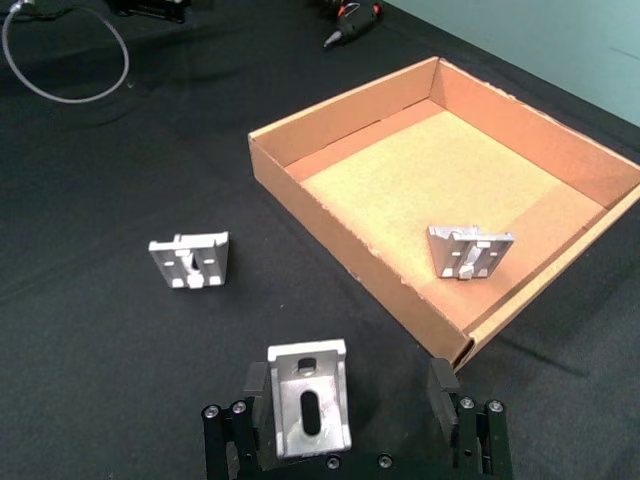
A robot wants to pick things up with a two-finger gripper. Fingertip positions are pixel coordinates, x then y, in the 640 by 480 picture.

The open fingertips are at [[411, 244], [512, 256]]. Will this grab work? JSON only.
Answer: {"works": true}

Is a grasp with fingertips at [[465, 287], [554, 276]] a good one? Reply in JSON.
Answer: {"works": false, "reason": "slips"}

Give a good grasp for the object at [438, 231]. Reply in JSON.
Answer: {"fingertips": [[403, 264], [523, 260]]}

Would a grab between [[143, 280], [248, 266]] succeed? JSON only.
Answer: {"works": true}

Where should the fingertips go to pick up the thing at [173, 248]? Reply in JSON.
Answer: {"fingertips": [[141, 268], [251, 254]]}

